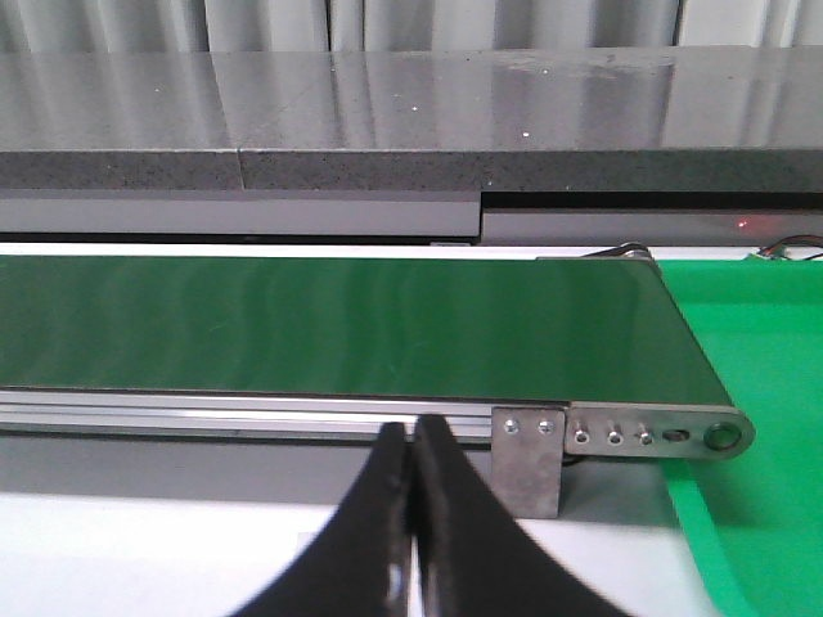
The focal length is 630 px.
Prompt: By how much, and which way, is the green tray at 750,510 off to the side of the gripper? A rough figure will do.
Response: Right 16 cm.

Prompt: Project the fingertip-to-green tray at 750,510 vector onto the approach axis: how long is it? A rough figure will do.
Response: 15 cm.

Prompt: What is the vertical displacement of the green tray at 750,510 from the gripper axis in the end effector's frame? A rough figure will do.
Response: Down 14 cm.

